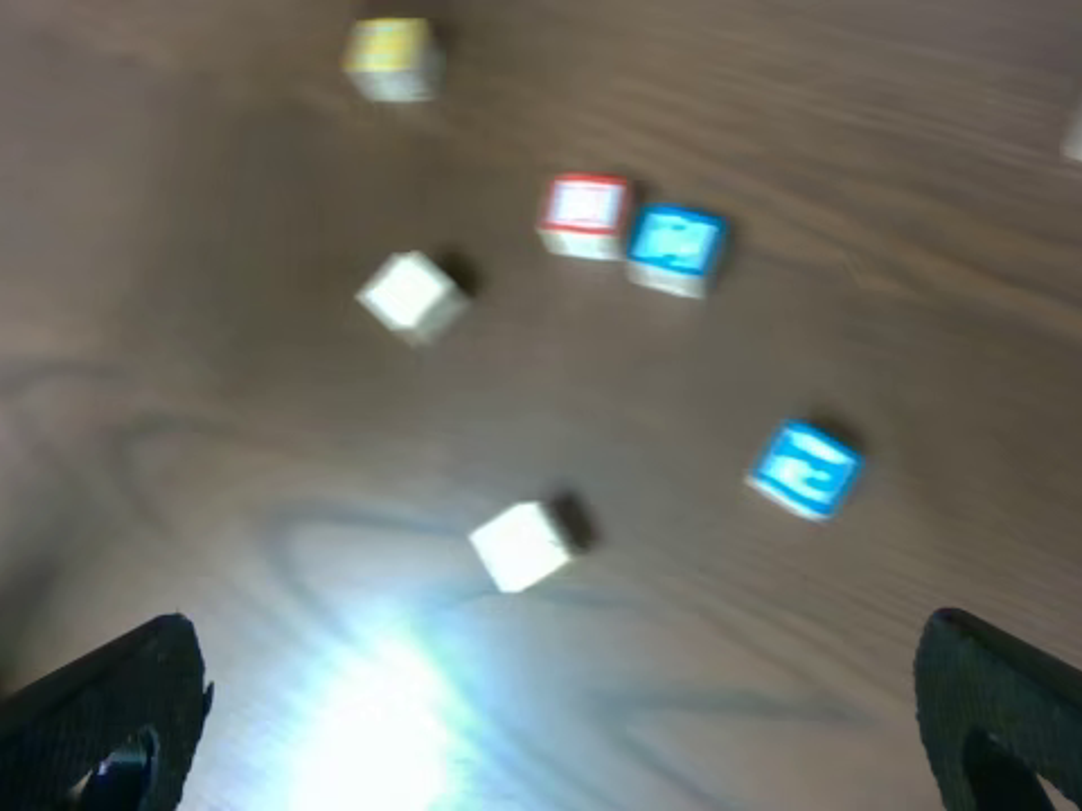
the white block @ (521, 541) grasp width ... 0.04 m
camera depth of the white block @ (521, 541) ... 0.32 m
